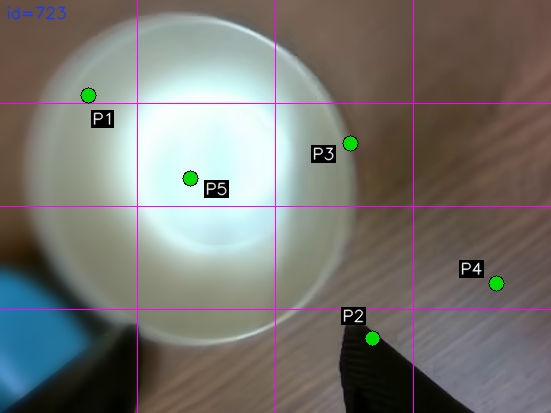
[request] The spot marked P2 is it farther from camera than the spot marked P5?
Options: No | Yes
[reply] No
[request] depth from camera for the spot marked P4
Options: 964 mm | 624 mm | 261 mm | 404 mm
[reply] 261 mm
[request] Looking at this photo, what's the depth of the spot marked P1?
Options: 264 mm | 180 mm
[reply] 264 mm
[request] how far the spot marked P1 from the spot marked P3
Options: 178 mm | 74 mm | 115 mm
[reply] 178 mm
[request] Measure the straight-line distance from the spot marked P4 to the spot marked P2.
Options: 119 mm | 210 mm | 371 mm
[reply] 210 mm
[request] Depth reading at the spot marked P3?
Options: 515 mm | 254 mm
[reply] 254 mm
